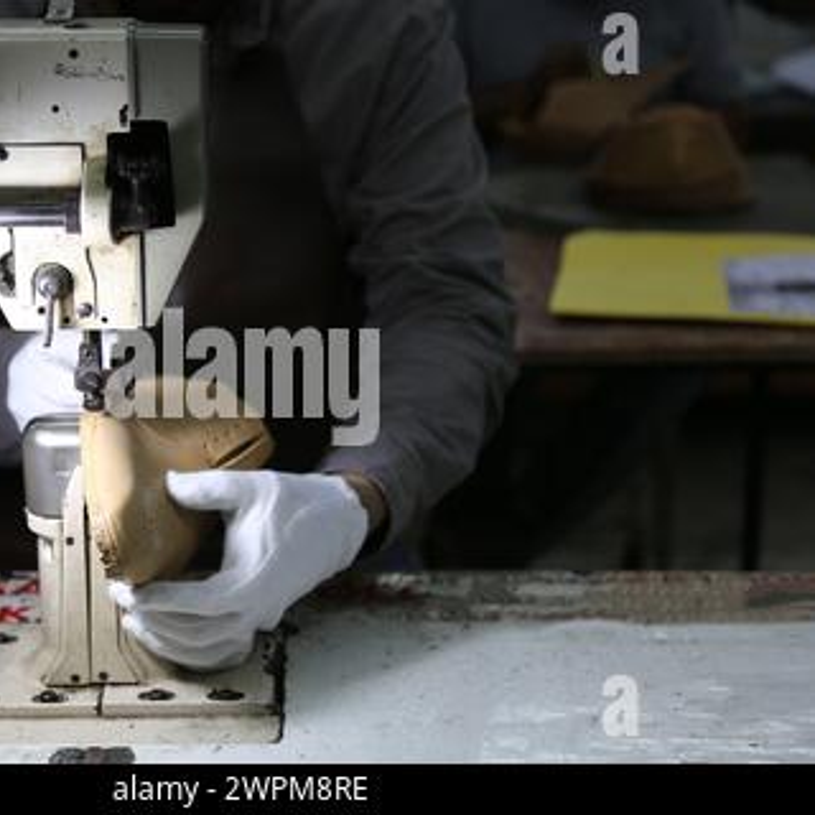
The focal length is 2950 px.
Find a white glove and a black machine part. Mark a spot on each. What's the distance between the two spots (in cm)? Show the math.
White glove: at (250, 564), depth ~ 199.1 cm
Black machine part: at (141, 179), depth ~ 188.5 cm
Gap in the image plane ~ 26.1 cm
Depth gap = 199.1 - 188.5 = 10.6 cm
Total distance = sqrt(gap in the image plane**2 + depth gap**2) = sqrt(26.1**2 + 10.6**2) = 28.2 cm
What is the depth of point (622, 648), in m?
2.064
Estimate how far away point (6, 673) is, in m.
2.021
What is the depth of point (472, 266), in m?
2.371
